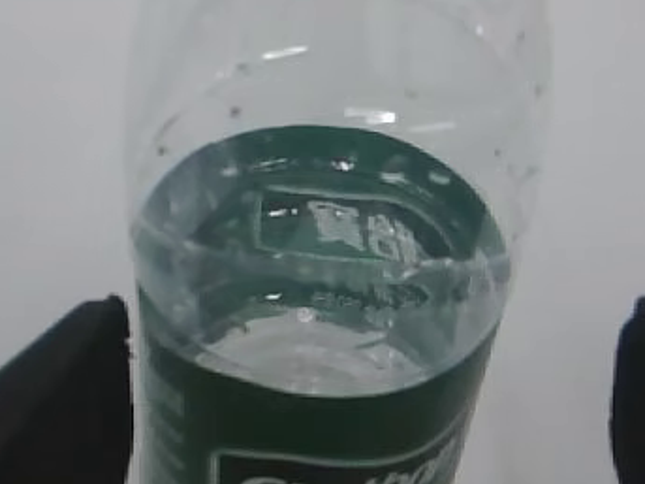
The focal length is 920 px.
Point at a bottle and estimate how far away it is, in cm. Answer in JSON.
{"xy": [339, 81], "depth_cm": 32.1}
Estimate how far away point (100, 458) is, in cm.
10.7
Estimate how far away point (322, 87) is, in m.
0.32
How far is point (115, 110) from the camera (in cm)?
29.7
